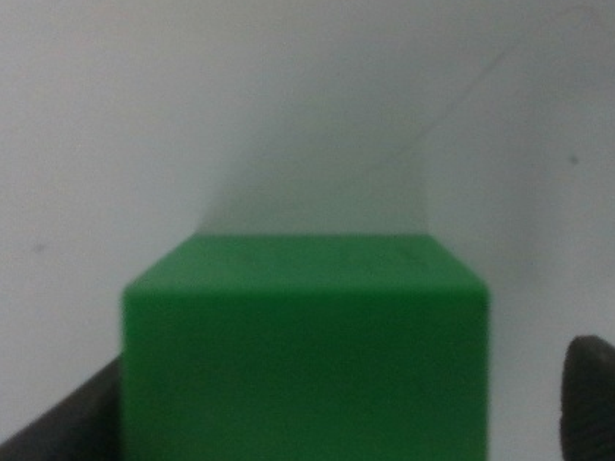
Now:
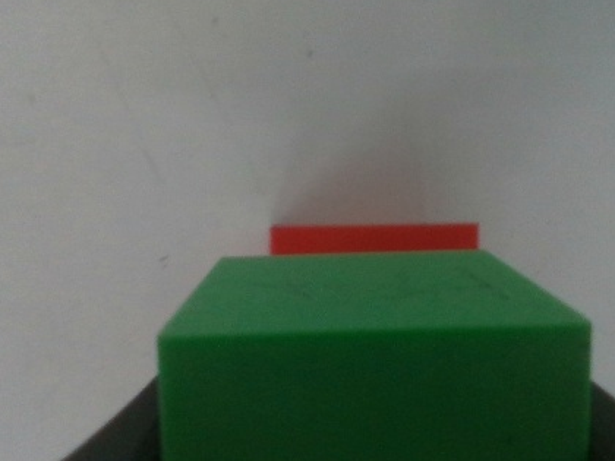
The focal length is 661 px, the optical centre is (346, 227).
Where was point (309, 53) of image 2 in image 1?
out of view
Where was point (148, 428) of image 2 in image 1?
on the gripper
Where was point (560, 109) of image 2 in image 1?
out of view
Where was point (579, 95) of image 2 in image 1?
out of view
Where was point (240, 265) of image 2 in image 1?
moved
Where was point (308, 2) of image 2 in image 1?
out of view
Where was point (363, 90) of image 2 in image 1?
out of view
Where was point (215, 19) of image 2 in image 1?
out of view
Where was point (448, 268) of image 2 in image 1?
moved
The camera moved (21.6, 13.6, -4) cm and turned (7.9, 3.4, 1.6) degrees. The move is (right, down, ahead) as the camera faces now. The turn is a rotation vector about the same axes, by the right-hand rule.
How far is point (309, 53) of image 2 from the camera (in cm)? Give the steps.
Same point in image 1: out of view, so can't triangulate
Depth ≈ 20.2 cm
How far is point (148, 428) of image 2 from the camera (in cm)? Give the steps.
Same point in image 1: it moves with the camera, so can't triangulate
Depth ≈ 8.9 cm
